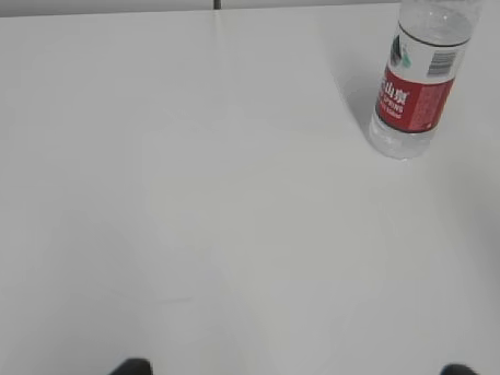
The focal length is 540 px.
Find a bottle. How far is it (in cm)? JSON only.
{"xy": [434, 27], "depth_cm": 38.7}
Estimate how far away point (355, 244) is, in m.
0.425
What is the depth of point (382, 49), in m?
0.612
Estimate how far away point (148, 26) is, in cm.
60.5
